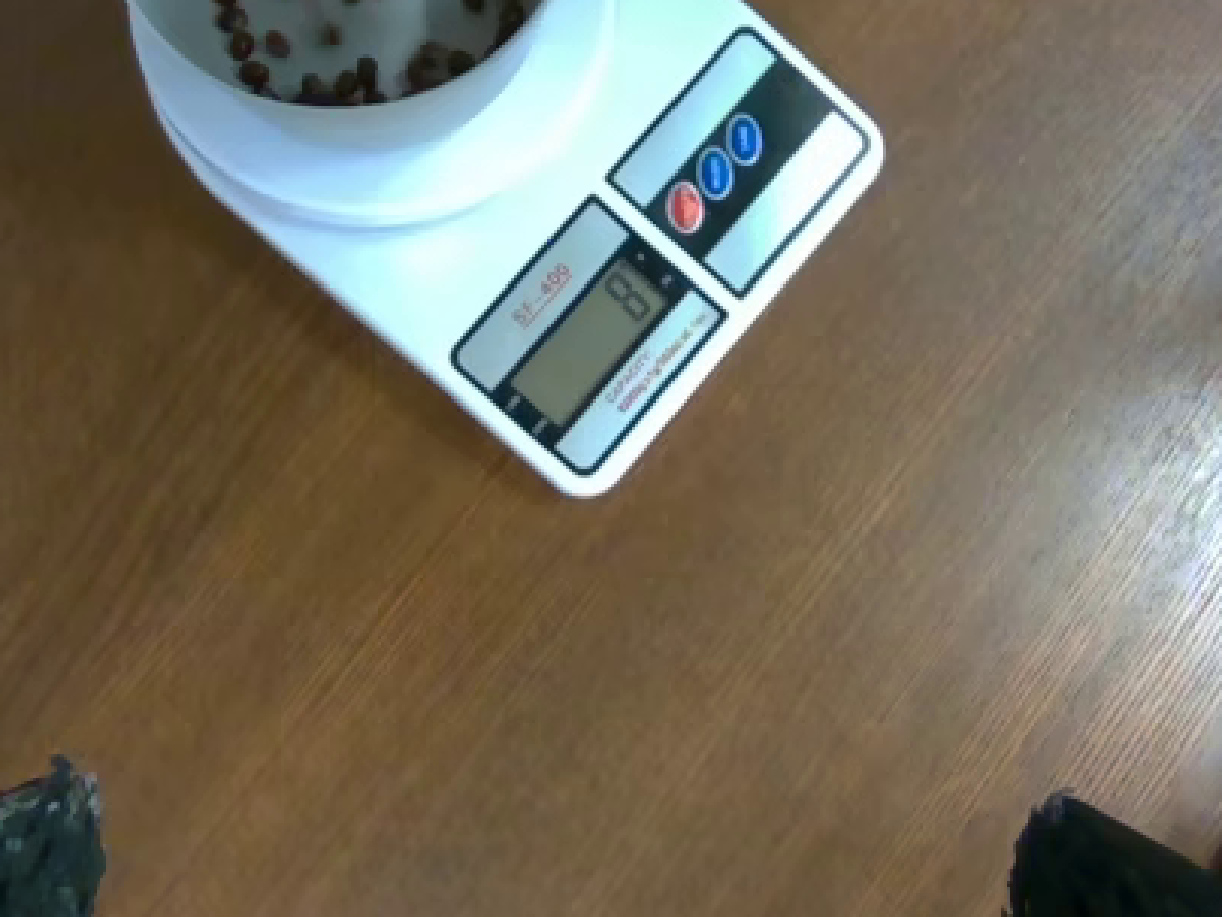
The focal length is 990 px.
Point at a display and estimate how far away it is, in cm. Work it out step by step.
Pixel: (603, 328)
Opposite edges: (536, 404), (645, 279)
Size in pixels = √((645 - 536)² + (404 - 279)²) = 166 px
Physical size ≈ 5.1 cm
Depth = focal length × physical size / size in pixels = 990 × 5.1 / 166 = 30.4 cm
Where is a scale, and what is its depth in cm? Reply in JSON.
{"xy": [561, 249], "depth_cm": 29.6}
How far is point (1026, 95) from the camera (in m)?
0.329
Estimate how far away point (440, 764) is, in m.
0.298
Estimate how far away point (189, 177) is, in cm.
32.0
